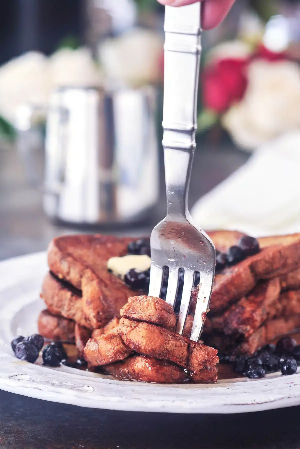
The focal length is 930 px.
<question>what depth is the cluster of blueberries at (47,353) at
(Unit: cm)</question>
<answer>40.1 centimetres</answer>
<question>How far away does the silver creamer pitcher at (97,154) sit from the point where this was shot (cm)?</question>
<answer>65.2 centimetres</answer>
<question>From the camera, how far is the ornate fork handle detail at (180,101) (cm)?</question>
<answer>37.0 centimetres</answer>
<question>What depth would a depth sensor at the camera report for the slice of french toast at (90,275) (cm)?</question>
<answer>42.5 centimetres</answer>
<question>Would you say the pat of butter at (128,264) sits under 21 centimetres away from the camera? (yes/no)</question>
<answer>no</answer>
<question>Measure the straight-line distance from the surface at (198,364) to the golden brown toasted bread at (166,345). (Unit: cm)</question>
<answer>1.5 centimetres</answer>
